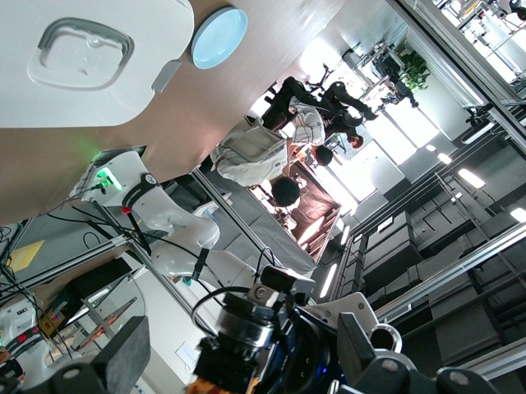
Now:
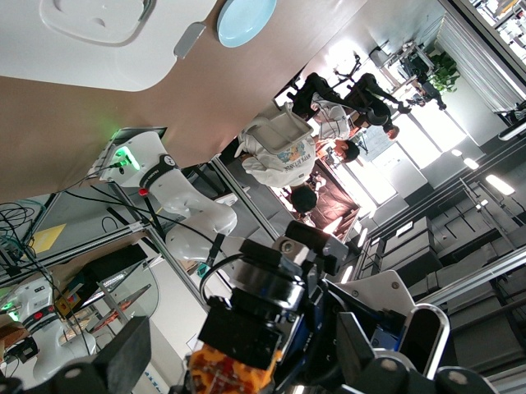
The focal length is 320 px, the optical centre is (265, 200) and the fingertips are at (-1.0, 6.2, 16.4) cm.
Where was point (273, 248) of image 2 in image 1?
[249, 296]
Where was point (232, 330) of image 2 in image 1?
[219, 365]
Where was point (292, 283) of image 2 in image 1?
[263, 327]
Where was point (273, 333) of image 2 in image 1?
[249, 367]
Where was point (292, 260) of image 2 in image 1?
[264, 305]
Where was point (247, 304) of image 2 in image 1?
[229, 345]
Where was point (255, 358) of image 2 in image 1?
[236, 386]
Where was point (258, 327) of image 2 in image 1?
[238, 362]
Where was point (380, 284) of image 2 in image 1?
[348, 305]
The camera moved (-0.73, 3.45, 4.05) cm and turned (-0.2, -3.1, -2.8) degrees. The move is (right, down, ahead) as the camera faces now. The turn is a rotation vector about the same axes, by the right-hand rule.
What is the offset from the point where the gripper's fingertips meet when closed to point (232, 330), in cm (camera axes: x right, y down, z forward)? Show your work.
Match in image 1: (219, 365)
Lens distortion: small
Corrected for the turn = (219, 365) rotated by (0.2, 3.1, 2.8) degrees = (229, 360)
Disparity in y = 360 − 330 = 30 px
Pixels from centre = 360 − 200 = 160 px
Depth = (focal length × move down − pixels from centre × move ahead) / disparity = (320 × 3.45 − 160 × 4.05) / 30 = (1104 − 648) / 30 = 456 / 30 = 15.2 cm
Right of the camera = (x − centre x) × depth / focal length = (232 − 265) × 15.2 / 320 = -1.6 cm
Down from the camera = (y − centre y) × depth / focal length = (330 − 200) × 15.2 / 320 = 6.2 cm
Offset = (right, down, depth) − fingertips = (-1.6, 6.2, 15.2) − (-1.0, 6.2, 16.4) = (-0.6, 0.0, -1.2) cm
Is that point where the fingertips would close? yes
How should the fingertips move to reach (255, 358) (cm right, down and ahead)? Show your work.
Match in image 1: (236, 386)
Lens distortion: small
Corrected for the turn = (236, 386) rotated by (0.2, 3.1, 2.8) degrees = (244, 383)
Disparity in y = 383 − 358 = 25 px
Pixels from centre = 383 − 200 = 183 px
Depth = (focal length × move down − pixels from centre × move ahead) / disparity = (320 × 3.45 − 183 × 4.05) / 25 = (1104 − 741.15) / 25 = 362.85 / 25 = 14.5 cm
Right of the camera = (x − centre x) × depth / focal length = (255 − 265) × 14.5 / 320 = -0.5 cm
Down from the camera = (y − centre y) × depth / focal length = (358 − 200) × 14.5 / 320 = 7.2 cm
Offset = (right, down, depth) − fingertips = (-0.5, 7.2, 14.5) − (-1.0, 6.2, 16.4) = (0.5, 1.0, -1.9) cm
Is that point where the fingertips would close? yes
